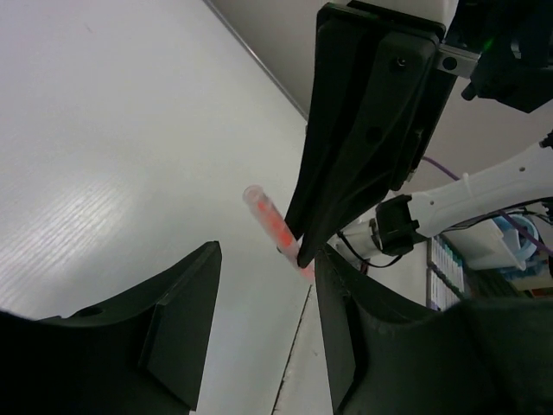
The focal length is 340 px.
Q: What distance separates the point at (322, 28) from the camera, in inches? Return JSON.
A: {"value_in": 6.3}
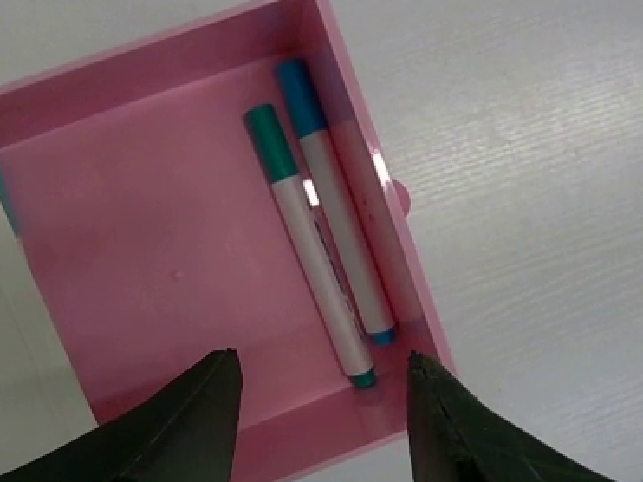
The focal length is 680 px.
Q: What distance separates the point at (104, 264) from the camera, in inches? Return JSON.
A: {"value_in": 11.0}
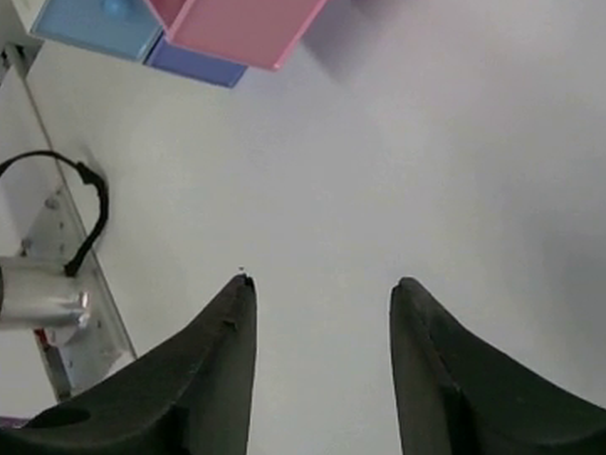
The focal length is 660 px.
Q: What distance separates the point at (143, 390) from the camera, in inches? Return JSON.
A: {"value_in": 3.4}
